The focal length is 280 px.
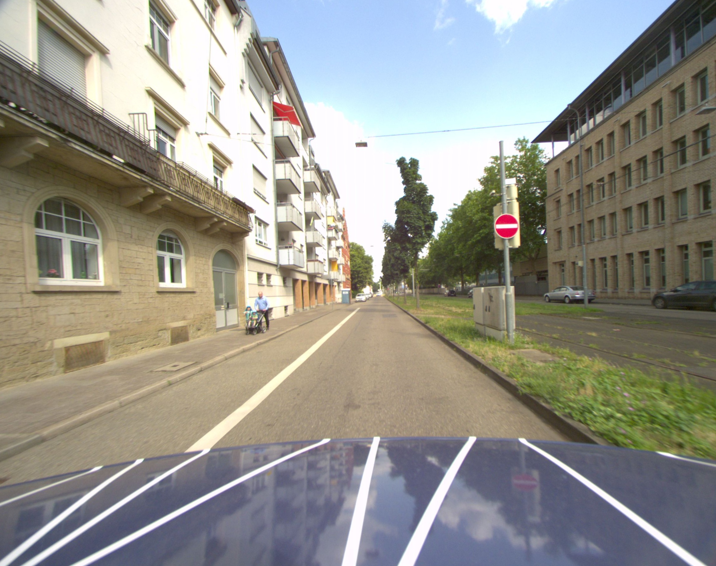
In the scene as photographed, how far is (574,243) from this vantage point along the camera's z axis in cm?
2724

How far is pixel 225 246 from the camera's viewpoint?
12881 mm

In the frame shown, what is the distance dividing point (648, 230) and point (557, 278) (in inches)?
443

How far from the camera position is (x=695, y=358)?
17.3 ft

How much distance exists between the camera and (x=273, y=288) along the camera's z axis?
59.5ft

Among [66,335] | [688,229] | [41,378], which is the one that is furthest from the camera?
[688,229]

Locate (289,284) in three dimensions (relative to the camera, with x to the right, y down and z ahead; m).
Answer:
(-4.97, 0.17, 21.20)

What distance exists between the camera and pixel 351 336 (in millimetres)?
10949

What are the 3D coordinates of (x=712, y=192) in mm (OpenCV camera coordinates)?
(20453, -5190, 15190)

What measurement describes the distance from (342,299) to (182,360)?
142 feet

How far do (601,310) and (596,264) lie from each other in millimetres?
11227

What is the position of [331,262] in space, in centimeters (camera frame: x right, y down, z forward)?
(-357, -288, 4086)

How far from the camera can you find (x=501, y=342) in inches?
269

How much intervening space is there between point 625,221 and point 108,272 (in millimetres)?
30786

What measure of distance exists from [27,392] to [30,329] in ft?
3.83

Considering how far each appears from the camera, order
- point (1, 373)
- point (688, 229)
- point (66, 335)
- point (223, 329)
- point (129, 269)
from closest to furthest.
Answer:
1. point (1, 373)
2. point (66, 335)
3. point (129, 269)
4. point (223, 329)
5. point (688, 229)

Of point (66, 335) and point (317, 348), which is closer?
point (66, 335)

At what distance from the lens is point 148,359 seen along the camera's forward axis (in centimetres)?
810

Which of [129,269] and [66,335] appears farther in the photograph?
[129,269]

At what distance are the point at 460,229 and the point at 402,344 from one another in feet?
102

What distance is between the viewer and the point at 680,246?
1689cm

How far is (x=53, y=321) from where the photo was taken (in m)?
6.18

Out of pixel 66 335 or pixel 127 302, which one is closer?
pixel 66 335
